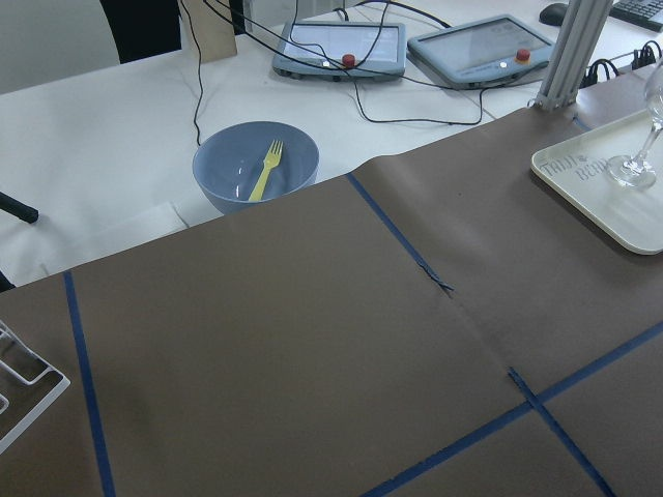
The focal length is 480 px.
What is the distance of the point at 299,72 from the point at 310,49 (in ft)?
0.287

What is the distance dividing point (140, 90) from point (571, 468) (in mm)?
1030

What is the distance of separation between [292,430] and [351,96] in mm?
747

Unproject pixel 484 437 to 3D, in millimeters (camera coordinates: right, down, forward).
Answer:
(146, 179, 463)

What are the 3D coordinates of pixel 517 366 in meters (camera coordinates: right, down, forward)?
(0.196, 0.122, 0.511)

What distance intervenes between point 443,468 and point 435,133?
66.1 centimetres

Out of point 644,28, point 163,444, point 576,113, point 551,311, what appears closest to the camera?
point 163,444

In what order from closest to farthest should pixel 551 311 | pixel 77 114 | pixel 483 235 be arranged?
pixel 551 311 → pixel 483 235 → pixel 77 114

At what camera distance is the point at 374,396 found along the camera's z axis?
0.491m

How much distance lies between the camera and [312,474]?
1.452 ft

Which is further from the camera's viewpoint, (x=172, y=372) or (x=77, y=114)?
(x=77, y=114)

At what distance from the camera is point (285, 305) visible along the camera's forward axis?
1.843ft

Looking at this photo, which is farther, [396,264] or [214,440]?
[396,264]

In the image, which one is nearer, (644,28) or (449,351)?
(449,351)

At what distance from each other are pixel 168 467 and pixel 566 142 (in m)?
0.690

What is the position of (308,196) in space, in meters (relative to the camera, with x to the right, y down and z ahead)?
(-0.034, -0.078, 0.679)

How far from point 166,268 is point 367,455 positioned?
1.074 ft

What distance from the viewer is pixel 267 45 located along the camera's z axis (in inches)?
42.95

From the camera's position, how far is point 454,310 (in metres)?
0.556

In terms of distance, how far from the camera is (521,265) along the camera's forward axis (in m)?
0.597

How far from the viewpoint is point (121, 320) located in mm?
550

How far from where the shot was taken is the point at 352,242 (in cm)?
62.4

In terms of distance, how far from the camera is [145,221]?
2.597ft
